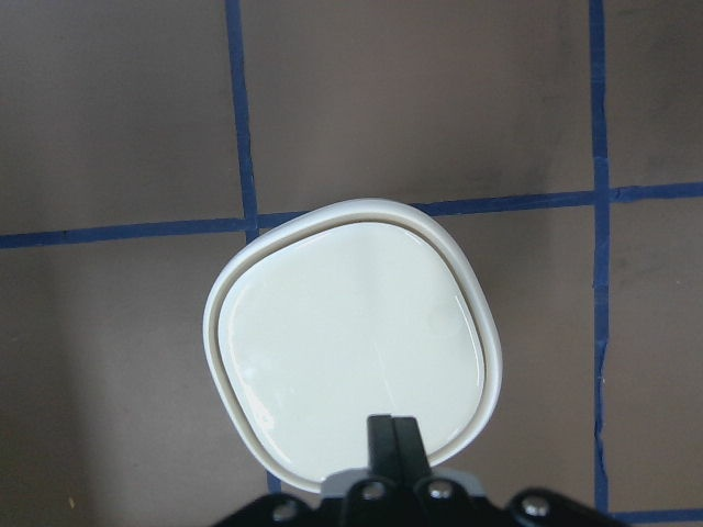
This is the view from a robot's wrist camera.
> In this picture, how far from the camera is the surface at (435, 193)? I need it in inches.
13.7 inches
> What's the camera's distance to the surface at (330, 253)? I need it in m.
0.223 metres
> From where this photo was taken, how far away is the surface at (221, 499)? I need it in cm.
38.7 centimetres
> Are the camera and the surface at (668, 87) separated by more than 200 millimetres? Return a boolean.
True
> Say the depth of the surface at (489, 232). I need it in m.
0.349 metres
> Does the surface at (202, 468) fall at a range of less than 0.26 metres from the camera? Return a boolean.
False
